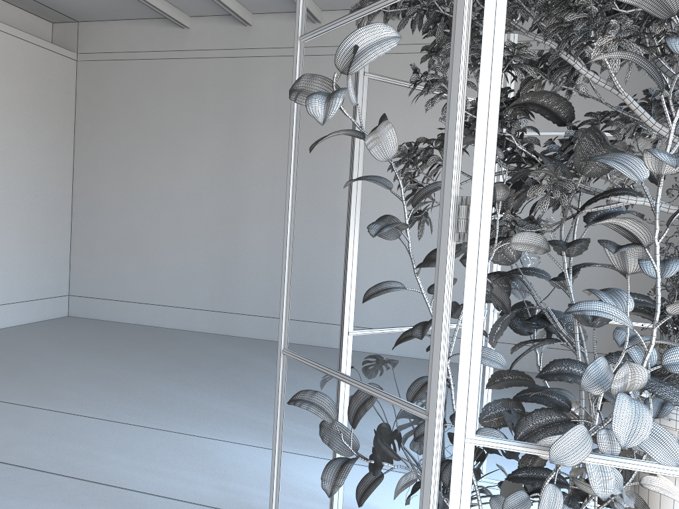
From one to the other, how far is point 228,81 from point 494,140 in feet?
23.4

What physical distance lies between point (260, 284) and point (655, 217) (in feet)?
22.8

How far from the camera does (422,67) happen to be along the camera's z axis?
7.20 metres

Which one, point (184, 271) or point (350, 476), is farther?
point (184, 271)

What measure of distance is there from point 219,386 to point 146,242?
11.5 ft

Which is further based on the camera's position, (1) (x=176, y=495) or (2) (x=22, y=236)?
(2) (x=22, y=236)

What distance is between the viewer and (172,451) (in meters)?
4.03

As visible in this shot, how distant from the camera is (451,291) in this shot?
4.68ft

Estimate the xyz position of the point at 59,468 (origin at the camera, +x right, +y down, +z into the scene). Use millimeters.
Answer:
(-1749, 1335, 3672)

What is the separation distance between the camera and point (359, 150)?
8.14ft

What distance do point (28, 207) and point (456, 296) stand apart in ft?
19.0

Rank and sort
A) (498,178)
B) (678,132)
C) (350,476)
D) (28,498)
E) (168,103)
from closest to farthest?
(678,132), (28,498), (350,476), (498,178), (168,103)

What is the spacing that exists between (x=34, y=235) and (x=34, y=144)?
124 cm

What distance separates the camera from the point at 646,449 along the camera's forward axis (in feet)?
4.06

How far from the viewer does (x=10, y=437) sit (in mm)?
4106

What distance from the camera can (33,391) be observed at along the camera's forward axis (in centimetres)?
516

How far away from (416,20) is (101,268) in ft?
24.4

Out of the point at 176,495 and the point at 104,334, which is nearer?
the point at 176,495

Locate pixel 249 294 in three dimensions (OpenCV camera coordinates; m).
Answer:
(-1.21, 0.54, 7.95)

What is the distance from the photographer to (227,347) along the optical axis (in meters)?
7.32

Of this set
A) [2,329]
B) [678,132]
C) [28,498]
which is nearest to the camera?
[678,132]

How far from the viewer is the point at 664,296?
6.54m

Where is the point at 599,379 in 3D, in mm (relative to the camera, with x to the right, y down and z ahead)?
(558, 269, 1264)
